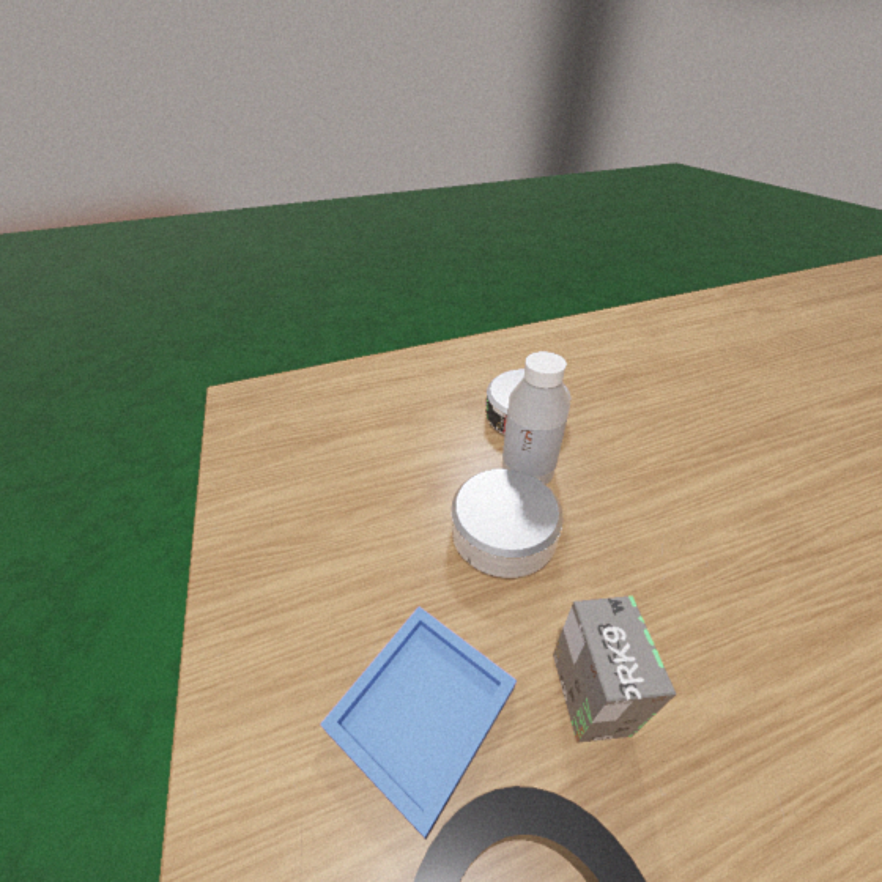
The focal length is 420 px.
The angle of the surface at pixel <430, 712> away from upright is 90 deg.
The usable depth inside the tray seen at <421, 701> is 0.8 centimeters.
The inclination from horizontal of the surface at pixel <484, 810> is 0 deg.
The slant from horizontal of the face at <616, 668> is 0 deg.
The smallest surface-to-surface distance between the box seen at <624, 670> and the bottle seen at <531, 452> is 14.2 centimeters.
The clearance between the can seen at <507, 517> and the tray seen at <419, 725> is 5.2 centimeters.
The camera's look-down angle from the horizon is 42 deg.
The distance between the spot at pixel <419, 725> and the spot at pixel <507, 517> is 14.2 centimeters.
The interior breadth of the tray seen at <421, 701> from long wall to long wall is 6.3 centimeters.
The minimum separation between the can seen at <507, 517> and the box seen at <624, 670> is 5.5 centimeters.
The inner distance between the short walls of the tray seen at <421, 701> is 7.3 centimeters.
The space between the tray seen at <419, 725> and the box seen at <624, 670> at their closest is 2.9 centimeters.
